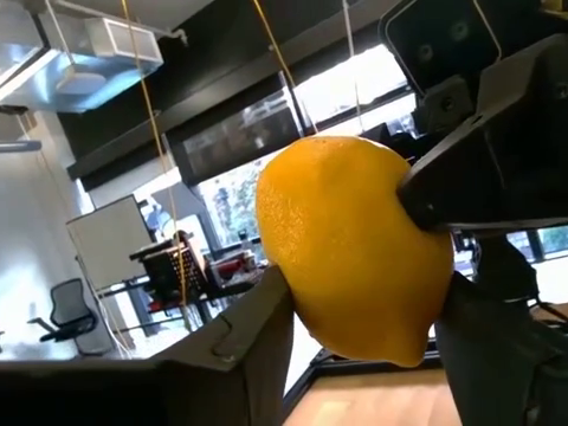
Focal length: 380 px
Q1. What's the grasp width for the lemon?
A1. 3.2 centimeters

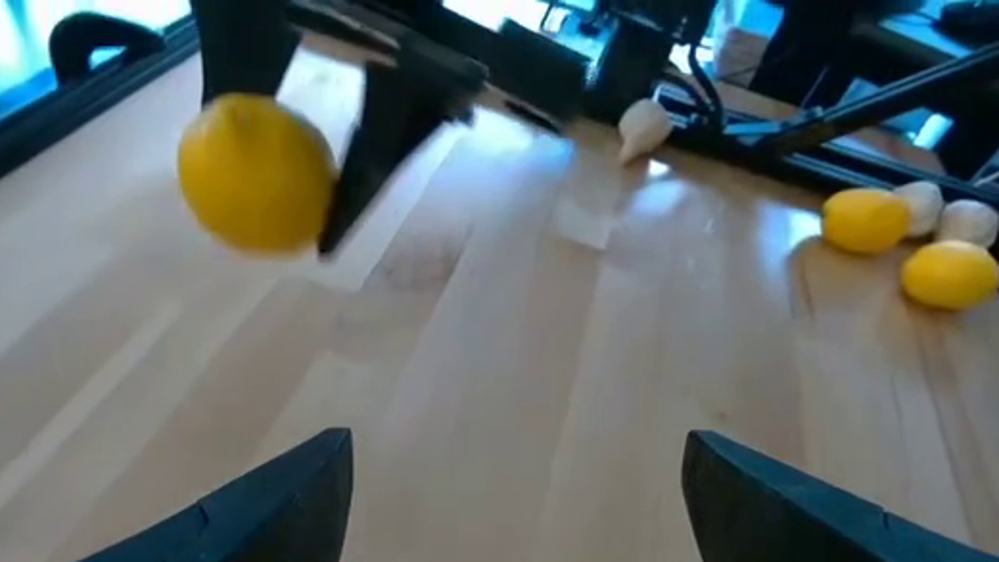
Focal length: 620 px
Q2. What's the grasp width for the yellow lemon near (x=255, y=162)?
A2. 5.0 centimeters

